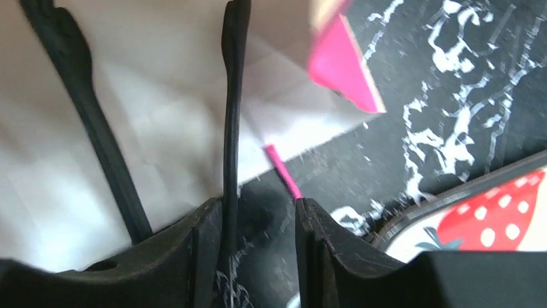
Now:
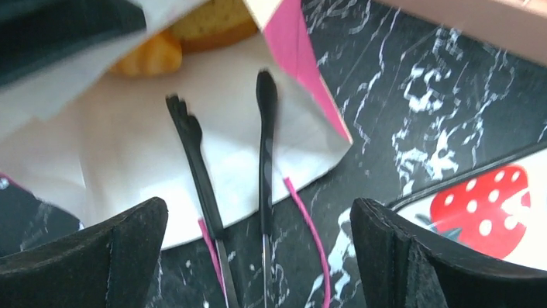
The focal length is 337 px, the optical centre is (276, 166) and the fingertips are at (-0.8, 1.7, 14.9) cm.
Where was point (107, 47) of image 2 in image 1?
out of view
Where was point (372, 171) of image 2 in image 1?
[373, 157]
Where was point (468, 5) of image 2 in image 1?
out of view
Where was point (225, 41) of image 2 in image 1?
out of view
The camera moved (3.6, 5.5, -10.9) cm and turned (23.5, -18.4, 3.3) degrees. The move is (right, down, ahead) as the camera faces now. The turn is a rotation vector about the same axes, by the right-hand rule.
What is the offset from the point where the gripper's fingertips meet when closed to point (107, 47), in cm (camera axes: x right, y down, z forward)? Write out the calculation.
Same point in image 1: out of view, so can't triangulate
Estimated depth: about 15.8 cm
Right of the camera = (x - centre x) * depth / focal length = (107 - 276) * 15.8 / 337 = -7.9 cm
Down from the camera = (y - centre y) * depth / focal length = (47 - 166) * 15.8 / 337 = -5.6 cm
Offset = (right, down, depth) - fingertips = (-7.9, -5.6, 15.8) - (-0.8, 1.7, 14.9) = (-7.1, -7.3, 0.9) cm
Between the fingers? no
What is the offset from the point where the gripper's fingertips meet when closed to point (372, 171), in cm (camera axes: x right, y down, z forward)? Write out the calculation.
Same point in image 1: (373, 157)
Lens distortion: small
Without the rotation = (373, 157) rotated by (-23.5, 18.4, -3.3) degrees = (527, 304)
Disparity in x = 527 - 372 = 155 px
Pixels from centre = 527 - 276 = 251 px
Depth = (focal length * move right - pixels from centre * move ahead) / disparity = (337 * 3.6 - 251 * (-10.9)) / 155 = (1213.2 - (-2735.9)) / 155 = 3949.1 / 155 = 25.5 cm
Right of the camera = (x - centre x) * depth / focal length = (372 - 276) * 25.5 / 337 = 7.3 cm
Down from the camera = (y - centre y) * depth / focal length = (171 - 166) * 25.5 / 337 = 0.4 cm
Offset = (right, down, depth) - fingertips = (7.3, 0.4, 25.5) - (-0.8, 1.7, 14.9) = (8.1, -1.3, 10.6) cm
Between the fingers? no
